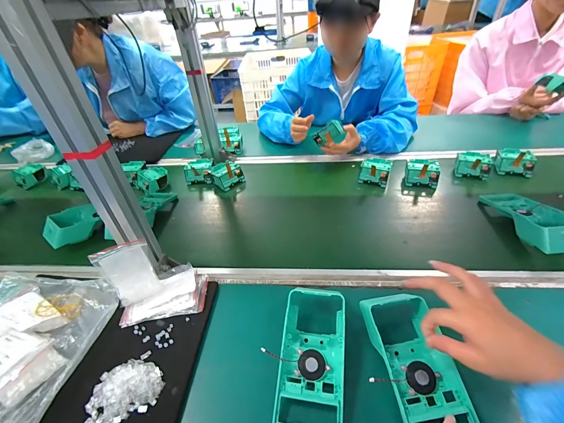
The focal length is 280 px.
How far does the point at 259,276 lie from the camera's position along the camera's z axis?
0.509m

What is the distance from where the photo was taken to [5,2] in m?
0.252

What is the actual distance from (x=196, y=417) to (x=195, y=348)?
0.270 ft

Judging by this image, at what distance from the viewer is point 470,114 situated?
102.3 centimetres

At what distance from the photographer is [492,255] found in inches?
20.60

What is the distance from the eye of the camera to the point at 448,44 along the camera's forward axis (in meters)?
1.789

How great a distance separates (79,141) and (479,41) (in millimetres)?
1298

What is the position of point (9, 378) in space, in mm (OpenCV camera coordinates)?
(-341, 209, 344)

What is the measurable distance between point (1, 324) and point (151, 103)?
806 millimetres

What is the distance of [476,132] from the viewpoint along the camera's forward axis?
3.338ft

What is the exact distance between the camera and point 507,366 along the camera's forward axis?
0.807ft

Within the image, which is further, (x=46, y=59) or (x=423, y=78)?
(x=423, y=78)

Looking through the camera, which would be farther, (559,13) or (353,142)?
(559,13)

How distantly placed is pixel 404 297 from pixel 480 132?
93.2 centimetres

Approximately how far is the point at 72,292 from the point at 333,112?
35.00 inches

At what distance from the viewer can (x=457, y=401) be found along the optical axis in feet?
1.051

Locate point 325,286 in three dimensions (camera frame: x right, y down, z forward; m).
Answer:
(0.074, 0.129, 0.474)

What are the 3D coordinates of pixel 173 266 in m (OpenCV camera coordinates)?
(-0.203, 0.103, 0.517)

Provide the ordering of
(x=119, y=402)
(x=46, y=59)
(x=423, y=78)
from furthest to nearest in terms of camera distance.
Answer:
(x=423, y=78) > (x=119, y=402) > (x=46, y=59)

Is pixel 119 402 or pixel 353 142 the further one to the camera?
pixel 353 142

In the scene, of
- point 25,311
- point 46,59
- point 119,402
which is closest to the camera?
point 46,59

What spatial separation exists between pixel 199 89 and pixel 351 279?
1.977 feet

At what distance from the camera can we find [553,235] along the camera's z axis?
0.481 metres
